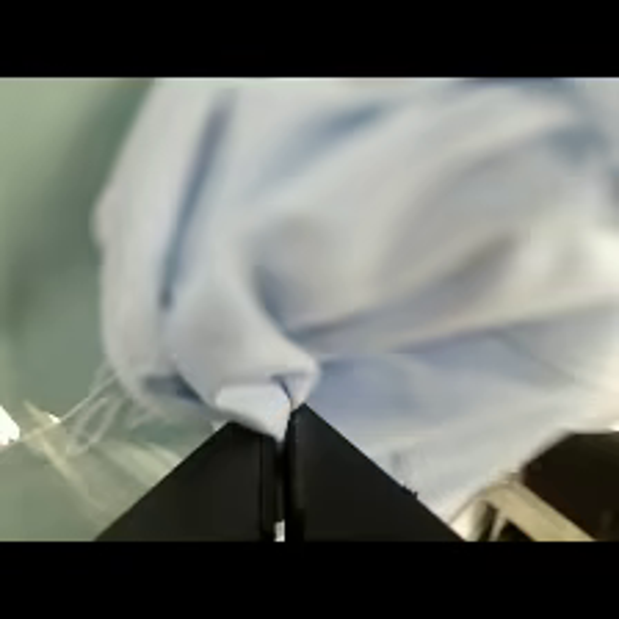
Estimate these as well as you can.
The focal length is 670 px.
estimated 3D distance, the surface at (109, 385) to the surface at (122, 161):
6.9 centimeters
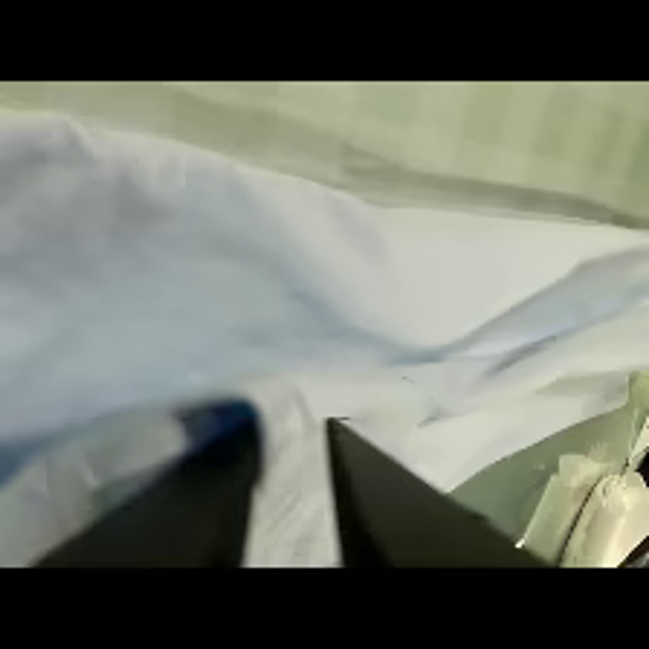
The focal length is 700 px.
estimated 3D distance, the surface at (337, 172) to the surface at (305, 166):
1.7 centimeters
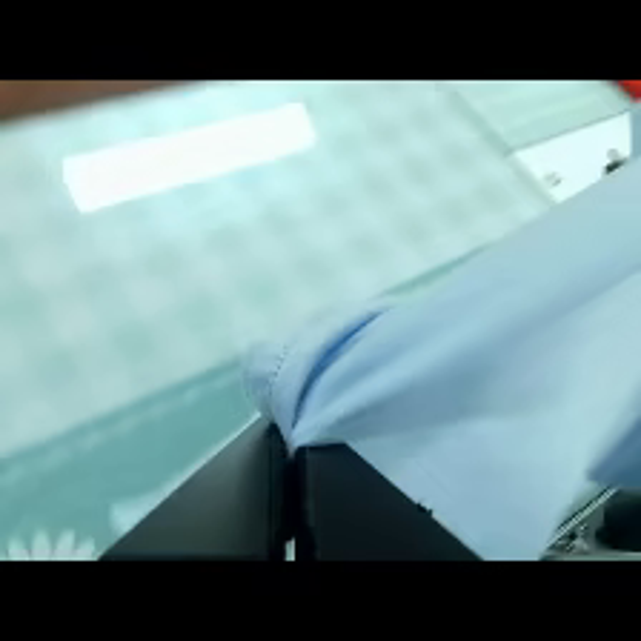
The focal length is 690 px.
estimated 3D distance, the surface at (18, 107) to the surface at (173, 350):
32.9 centimeters
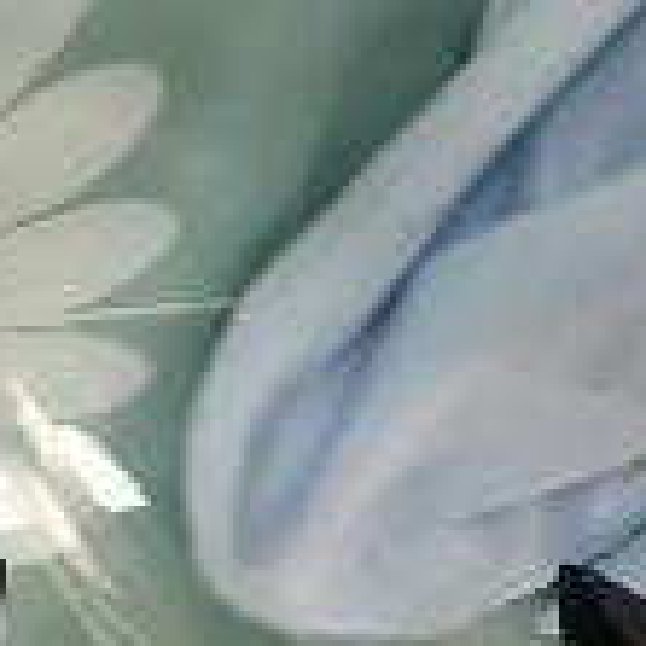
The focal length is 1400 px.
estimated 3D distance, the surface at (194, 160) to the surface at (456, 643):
13.2 centimeters
